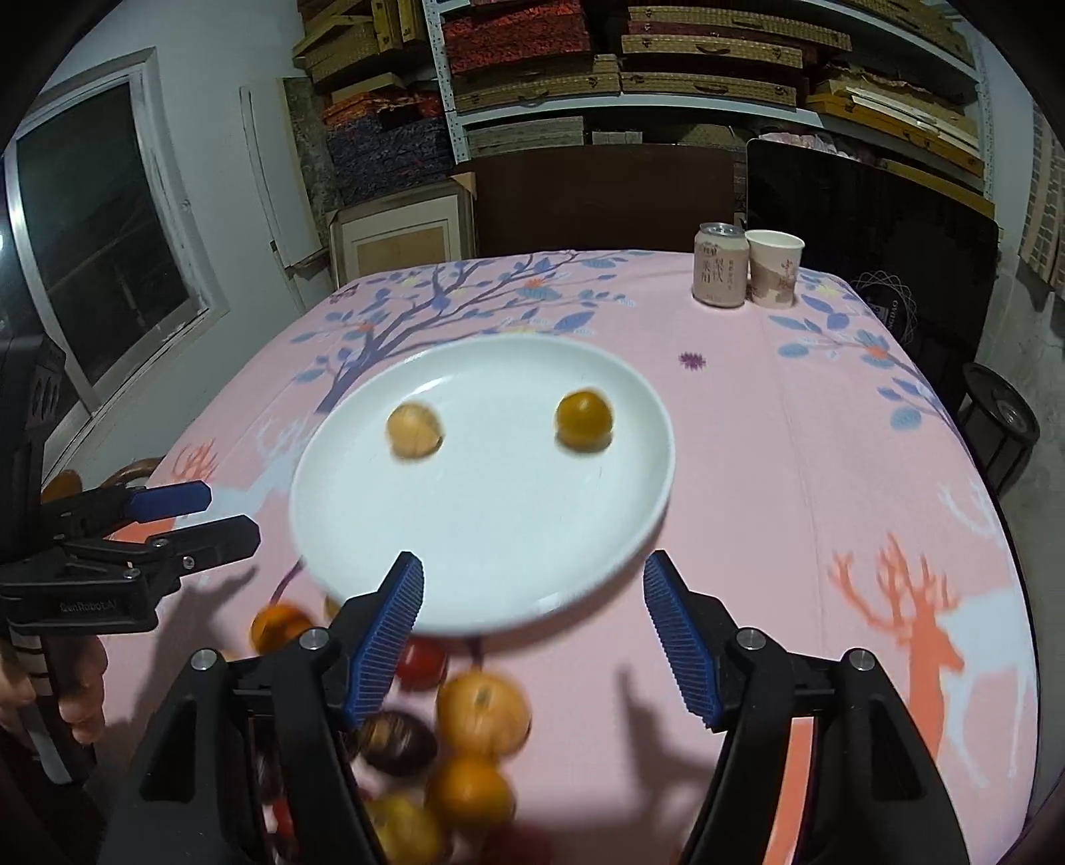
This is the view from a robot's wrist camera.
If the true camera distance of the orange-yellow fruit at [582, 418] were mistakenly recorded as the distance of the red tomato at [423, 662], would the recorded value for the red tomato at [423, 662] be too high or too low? too high
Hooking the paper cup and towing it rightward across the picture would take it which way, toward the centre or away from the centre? away from the centre
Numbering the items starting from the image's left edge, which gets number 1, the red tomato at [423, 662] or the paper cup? the red tomato
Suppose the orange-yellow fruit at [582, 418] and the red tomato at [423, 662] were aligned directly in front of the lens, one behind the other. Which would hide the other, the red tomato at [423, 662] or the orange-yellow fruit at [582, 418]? the red tomato
